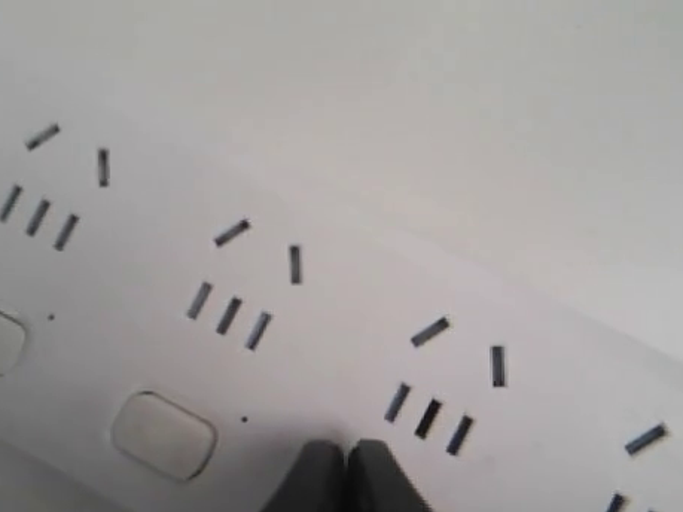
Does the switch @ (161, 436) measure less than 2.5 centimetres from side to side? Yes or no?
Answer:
Yes.
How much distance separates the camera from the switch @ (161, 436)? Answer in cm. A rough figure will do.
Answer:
~14 centimetres.
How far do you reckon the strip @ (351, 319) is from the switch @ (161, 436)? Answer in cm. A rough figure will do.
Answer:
~4 centimetres.
